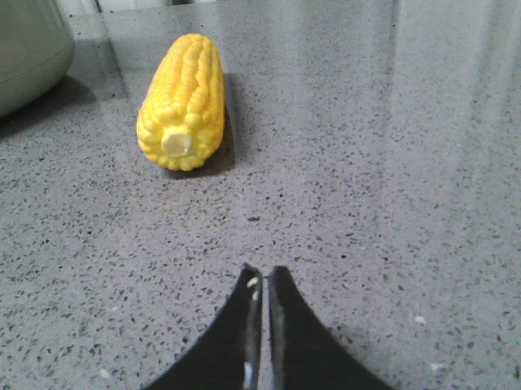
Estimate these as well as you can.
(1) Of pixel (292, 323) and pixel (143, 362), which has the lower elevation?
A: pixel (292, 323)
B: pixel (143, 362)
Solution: B
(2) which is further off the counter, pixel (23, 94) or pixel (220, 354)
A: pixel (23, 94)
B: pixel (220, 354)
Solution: B
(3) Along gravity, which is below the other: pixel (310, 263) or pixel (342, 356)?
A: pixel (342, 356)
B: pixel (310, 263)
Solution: B
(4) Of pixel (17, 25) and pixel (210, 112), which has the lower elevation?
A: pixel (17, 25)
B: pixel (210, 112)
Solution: B
